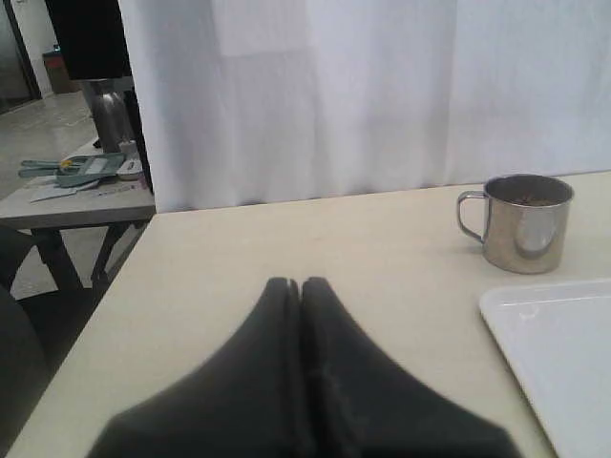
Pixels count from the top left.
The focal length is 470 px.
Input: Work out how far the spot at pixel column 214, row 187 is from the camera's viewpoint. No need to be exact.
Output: 690 millimetres
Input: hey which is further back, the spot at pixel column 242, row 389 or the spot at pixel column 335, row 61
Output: The spot at pixel column 335, row 61
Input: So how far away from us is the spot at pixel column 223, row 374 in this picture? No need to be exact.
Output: 71 millimetres
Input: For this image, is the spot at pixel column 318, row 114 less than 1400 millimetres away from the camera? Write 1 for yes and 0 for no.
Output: 1
